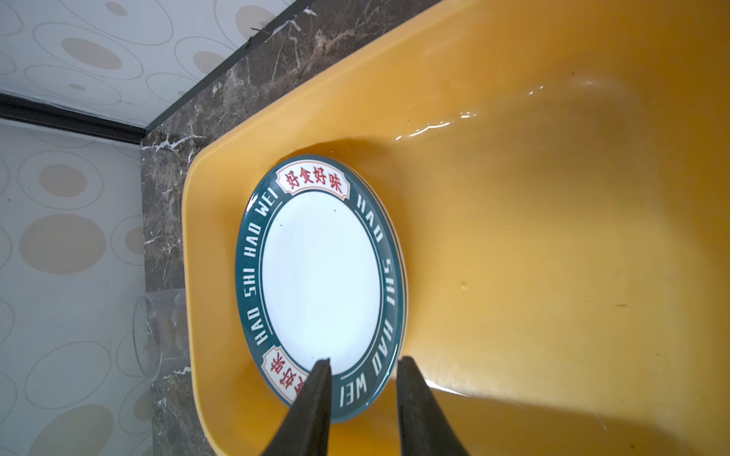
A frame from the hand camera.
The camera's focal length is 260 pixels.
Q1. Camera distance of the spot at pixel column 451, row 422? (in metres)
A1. 0.175 m

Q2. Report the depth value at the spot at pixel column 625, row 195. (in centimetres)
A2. 12.2 cm

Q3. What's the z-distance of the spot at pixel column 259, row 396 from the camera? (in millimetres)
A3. 257 mm

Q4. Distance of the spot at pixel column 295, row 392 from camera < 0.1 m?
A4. No

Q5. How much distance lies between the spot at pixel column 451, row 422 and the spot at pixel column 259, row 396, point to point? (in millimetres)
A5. 188 mm

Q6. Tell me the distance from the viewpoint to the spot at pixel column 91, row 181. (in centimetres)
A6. 50.9 cm

